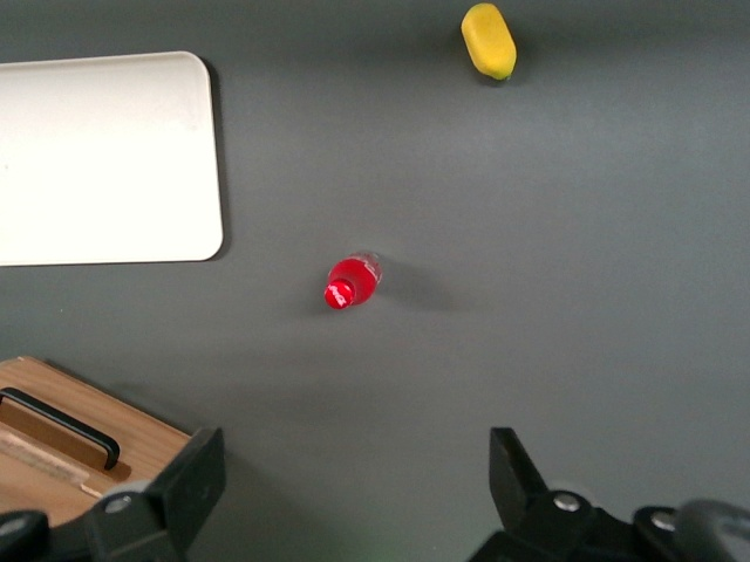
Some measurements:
Q1. how far ahead along the gripper direction is the small red bottle
Measure in centimetres.
A1. 28.3 centimeters

